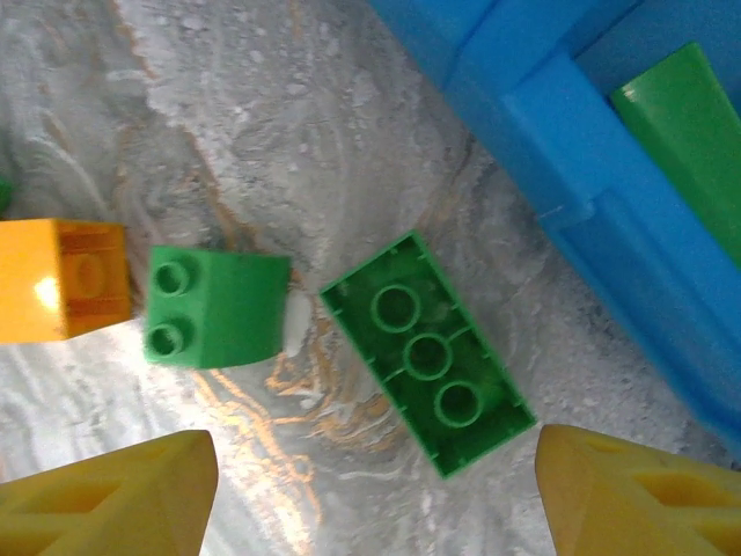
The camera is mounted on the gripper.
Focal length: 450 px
Prompt: Filling the blank in 'the orange lego at pixel (63,266) is to the ___ of the green brick at pixel (397,307)', which word makes it false, right or left?
Response: right

Prompt: Between the claim that the orange lego at pixel (63,266) is further left than the green brick at pixel (397,307) and the claim that the green brick at pixel (397,307) is further left than the orange lego at pixel (63,266), which is mistaken, the first claim or the second claim?
Response: the second claim

